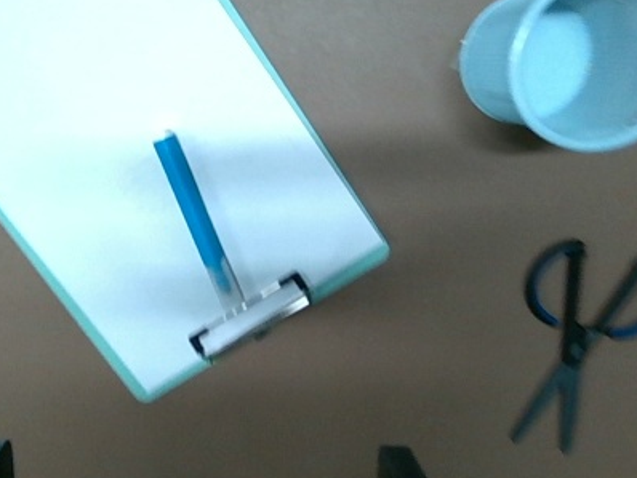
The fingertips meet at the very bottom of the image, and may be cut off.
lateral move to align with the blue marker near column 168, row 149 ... Left: 3.6 cm.
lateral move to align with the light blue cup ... Right: 23.1 cm.
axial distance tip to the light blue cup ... 24.0 cm.
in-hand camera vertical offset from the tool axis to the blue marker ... Up: 8.8 cm.
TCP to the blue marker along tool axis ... 26.1 cm.
